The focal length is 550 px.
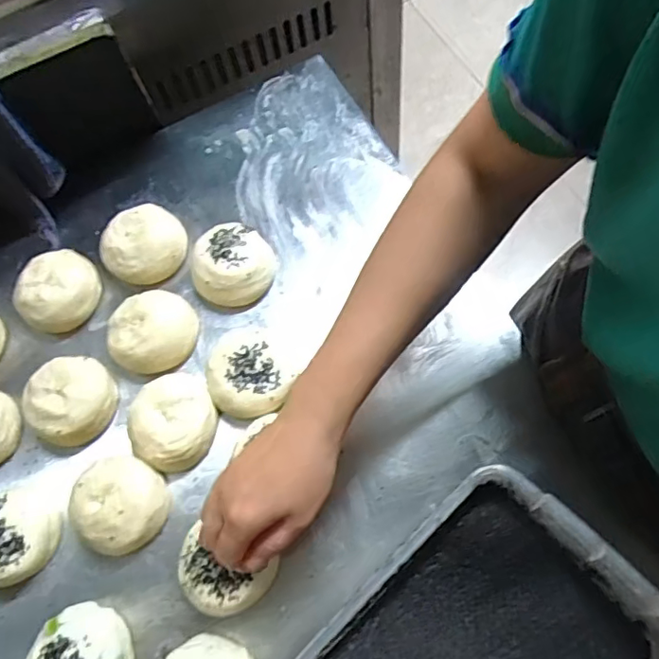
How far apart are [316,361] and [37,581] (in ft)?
1.053

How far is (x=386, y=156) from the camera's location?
610 mm

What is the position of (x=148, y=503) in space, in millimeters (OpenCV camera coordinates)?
(-151, 145, 461)

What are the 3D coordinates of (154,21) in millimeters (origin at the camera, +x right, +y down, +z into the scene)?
(-205, -361, 648)

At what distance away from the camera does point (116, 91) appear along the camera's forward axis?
569mm

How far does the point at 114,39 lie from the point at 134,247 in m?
0.193

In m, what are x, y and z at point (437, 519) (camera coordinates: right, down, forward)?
(0.058, 0.101, 0.295)

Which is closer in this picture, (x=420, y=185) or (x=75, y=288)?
(x=420, y=185)

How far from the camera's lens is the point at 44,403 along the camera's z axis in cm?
49.3

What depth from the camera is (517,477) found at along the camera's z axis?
0.985ft

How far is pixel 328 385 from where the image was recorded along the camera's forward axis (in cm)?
38.0

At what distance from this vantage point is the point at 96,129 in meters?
0.593

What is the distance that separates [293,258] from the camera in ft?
1.871

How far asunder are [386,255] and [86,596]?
0.380 metres

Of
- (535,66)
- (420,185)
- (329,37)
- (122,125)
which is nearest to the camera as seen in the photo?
(535,66)

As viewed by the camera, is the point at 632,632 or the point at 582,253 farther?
the point at 582,253

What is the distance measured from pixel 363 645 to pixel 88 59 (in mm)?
542

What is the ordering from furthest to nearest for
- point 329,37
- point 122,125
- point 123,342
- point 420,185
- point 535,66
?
point 329,37 → point 122,125 → point 123,342 → point 420,185 → point 535,66

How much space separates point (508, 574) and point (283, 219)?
399 mm

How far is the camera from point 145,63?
2.275 feet

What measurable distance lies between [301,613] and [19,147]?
19.87 inches

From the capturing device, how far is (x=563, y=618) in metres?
0.308

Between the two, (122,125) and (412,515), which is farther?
(122,125)
